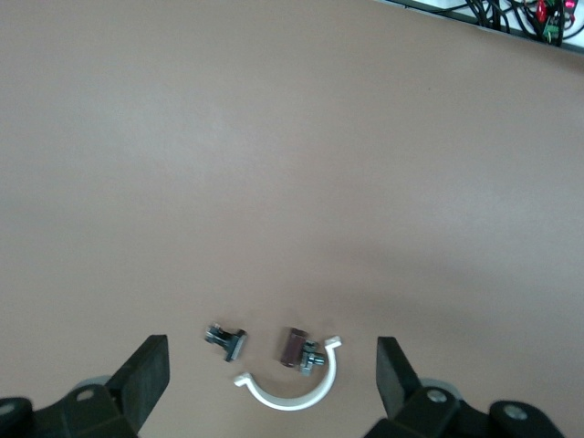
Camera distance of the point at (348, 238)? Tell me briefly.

Along the camera's viewing axis, the point at (348, 238) is 0.622 meters out.

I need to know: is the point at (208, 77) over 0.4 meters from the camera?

Yes.

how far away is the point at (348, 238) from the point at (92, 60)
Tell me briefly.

distance from the point at (92, 60) to the point at (348, 238) is roughly 0.533 meters

